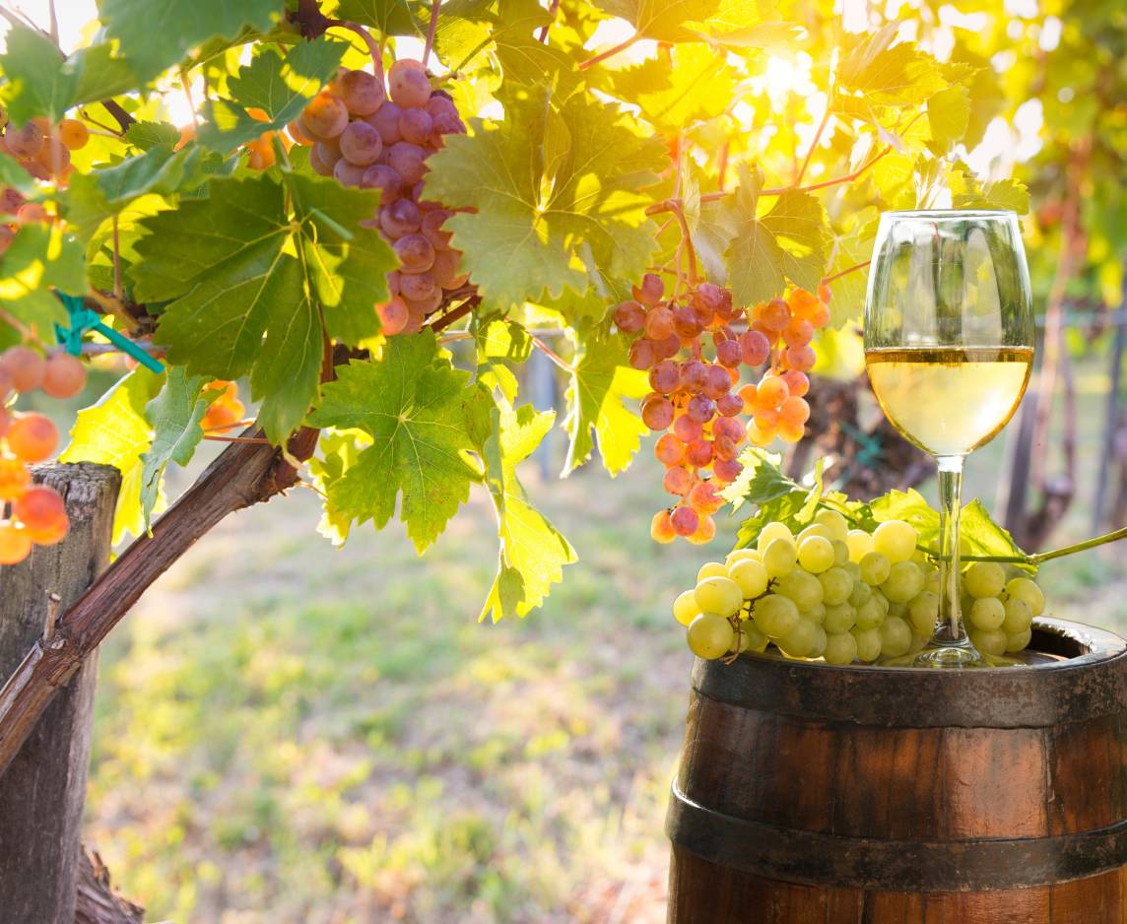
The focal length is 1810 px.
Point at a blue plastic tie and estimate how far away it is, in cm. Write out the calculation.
Location: (95, 323)
Endpoints: (55, 293), (164, 369)
Size in pixels = √((164 − 55)² + (369 − 293)²) = 133 px
Actual size ≈ 5.5 cm
Distance = focal length × actual size / size in pixels = 1810 × 5.5 / 133 = 74.8 cm
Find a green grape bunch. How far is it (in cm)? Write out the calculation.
Location: (845, 596)
Endpoints: (680, 596), (1041, 600)
Size in pixels = √((1041 − 680)² + (600 − 596)²) = 361 px
Actual size ≈ 18.4 cm
Distance = focal length × actual size / size in pixels = 1810 × 18.4 / 361 = 92.3 cm
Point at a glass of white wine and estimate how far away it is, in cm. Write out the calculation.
Location: (949, 360)
Endpoints: (949, 211), (949, 664)
Size in pixels = 664 − 211 = 453 px
Actual size ≈ 22.6 cm
Distance = focal length × actual size / size in pixels = 1810 × 22.6 / 453 = 90.3 cm
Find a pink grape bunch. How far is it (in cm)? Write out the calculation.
Location: (390, 166)
Endpoints: (359, 70), (429, 313)
Size in pixels = √((429 − 359)² + (313 − 70)²) = 253 px
Actual size ≈ 10.5 cm
Distance = focal length × actual size / size in pixels = 1810 × 10.5 / 253 = 75.1 cm
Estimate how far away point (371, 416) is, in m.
0.811
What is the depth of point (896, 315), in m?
0.906
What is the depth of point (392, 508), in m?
0.833
